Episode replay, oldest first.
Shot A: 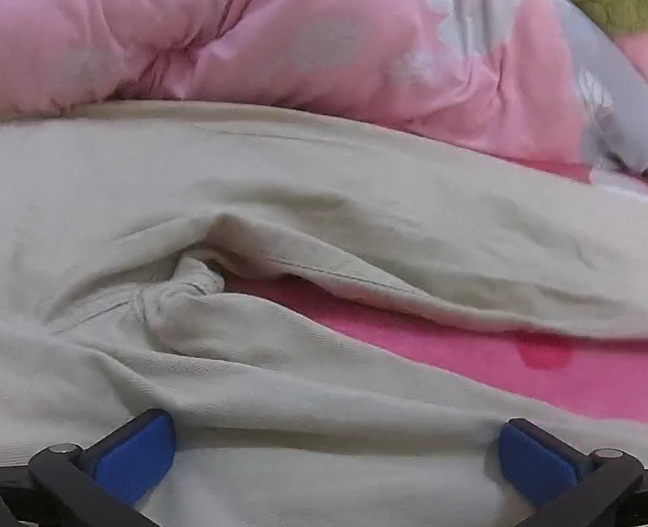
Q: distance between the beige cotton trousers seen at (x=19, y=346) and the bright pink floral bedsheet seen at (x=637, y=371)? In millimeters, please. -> 245 millimeters
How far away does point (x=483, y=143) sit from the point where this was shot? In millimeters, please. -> 409 millimeters
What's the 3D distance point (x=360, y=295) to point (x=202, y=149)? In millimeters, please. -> 158 millimeters
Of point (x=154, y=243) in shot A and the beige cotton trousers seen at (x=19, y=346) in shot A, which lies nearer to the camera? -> the beige cotton trousers seen at (x=19, y=346) in shot A
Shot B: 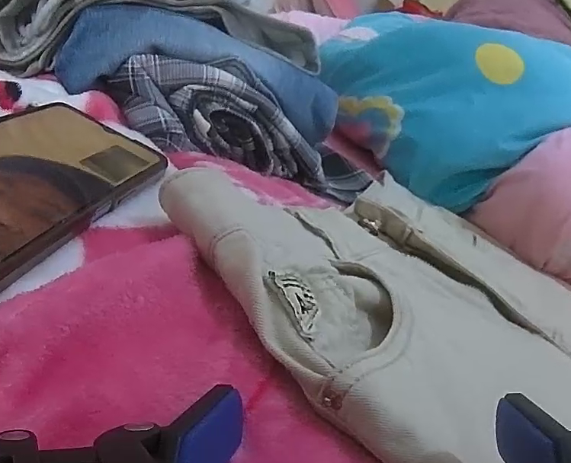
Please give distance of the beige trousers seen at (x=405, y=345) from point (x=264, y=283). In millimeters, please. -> 63 millimeters
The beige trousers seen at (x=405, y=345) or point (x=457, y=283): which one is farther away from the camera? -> point (x=457, y=283)
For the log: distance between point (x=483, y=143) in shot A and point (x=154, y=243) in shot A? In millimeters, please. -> 320 millimeters
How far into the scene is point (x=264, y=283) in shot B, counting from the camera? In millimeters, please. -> 195 millimeters
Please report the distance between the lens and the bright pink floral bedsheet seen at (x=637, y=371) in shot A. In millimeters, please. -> 195 millimeters
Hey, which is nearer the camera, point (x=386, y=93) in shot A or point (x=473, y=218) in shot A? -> point (x=473, y=218) in shot A
